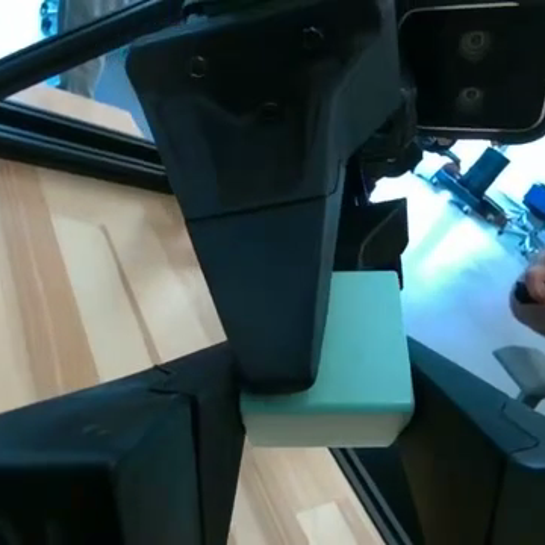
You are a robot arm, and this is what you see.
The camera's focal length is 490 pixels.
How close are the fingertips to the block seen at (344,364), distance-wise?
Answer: The fingertips are 1.9 centimetres from the block seen at (344,364).
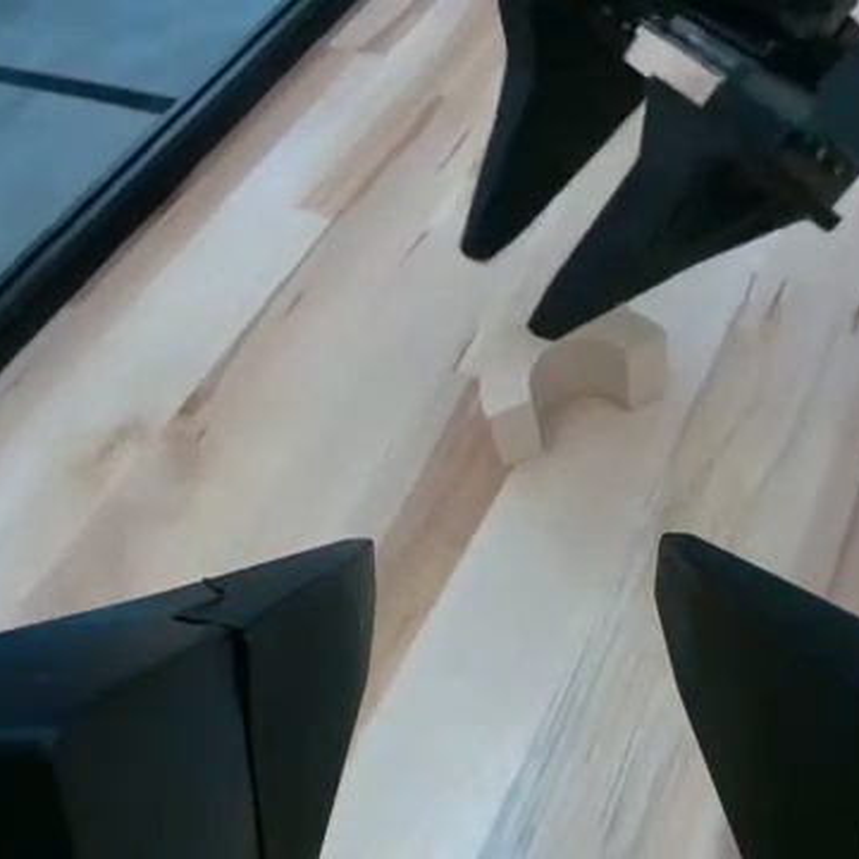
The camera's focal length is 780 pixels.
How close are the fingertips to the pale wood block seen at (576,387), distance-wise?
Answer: The fingertips are 16.2 centimetres from the pale wood block seen at (576,387).
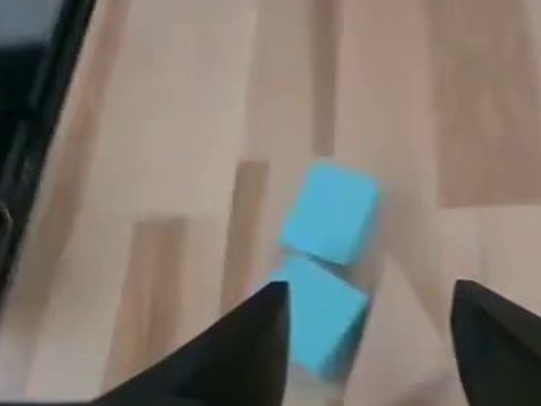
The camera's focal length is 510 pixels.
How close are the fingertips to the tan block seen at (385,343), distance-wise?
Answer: The fingertips are 6.2 centimetres from the tan block seen at (385,343).
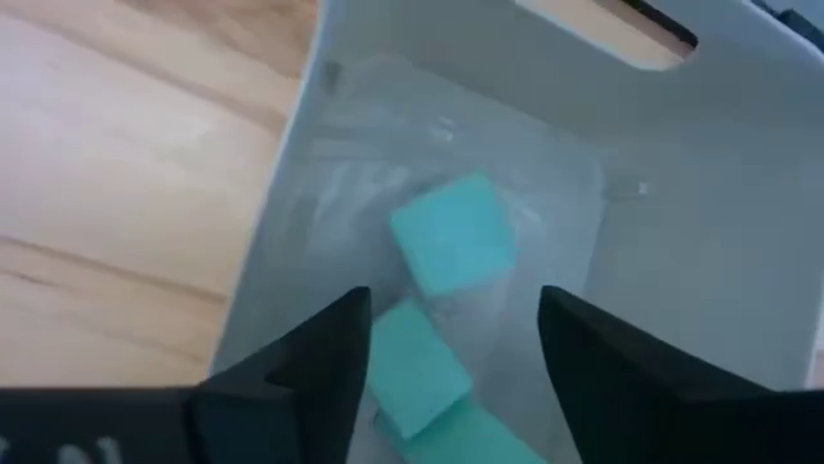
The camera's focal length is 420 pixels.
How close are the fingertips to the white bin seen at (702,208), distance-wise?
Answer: The fingertips are 10.9 centimetres from the white bin seen at (702,208).
